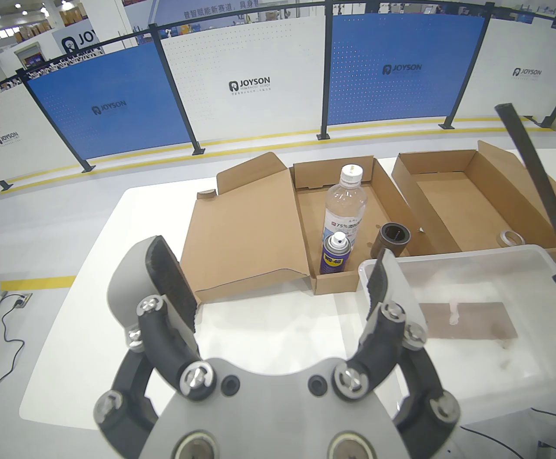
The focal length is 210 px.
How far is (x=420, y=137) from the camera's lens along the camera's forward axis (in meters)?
2.203

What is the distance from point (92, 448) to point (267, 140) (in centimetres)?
260.6

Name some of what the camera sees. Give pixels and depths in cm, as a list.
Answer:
- panels (373,65): 190.8 cm

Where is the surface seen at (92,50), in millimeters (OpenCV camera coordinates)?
(-1649, -1710, 1694)

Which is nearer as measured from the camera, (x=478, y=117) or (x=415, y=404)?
(x=415, y=404)

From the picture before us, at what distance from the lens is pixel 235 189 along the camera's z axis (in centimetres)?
54.7

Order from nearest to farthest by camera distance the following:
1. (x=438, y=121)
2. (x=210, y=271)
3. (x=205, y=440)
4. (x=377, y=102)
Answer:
(x=205, y=440) < (x=210, y=271) < (x=377, y=102) < (x=438, y=121)

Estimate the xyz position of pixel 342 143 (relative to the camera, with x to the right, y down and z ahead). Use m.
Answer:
(0.749, -1.037, 2.251)

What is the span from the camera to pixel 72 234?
1.741 meters

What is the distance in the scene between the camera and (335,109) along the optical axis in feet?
7.312

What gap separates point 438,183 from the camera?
52.6 centimetres

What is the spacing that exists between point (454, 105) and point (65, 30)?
4038 millimetres

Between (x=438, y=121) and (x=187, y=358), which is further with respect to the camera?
(x=438, y=121)

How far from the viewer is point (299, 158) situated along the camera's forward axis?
2.135 metres

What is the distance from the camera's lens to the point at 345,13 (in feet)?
5.348

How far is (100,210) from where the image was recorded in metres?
1.926

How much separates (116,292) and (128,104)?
2833mm

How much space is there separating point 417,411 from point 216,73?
2544mm
